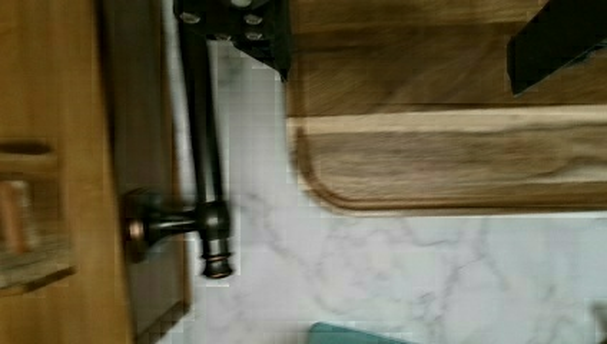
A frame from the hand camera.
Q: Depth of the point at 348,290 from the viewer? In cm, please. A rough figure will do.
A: 40
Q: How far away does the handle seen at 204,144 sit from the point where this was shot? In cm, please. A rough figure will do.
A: 32
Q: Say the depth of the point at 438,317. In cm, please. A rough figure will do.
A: 40
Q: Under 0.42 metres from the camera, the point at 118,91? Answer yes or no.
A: Yes
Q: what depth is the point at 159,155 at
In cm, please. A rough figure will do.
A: 37
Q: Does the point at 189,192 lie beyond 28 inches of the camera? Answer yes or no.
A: No
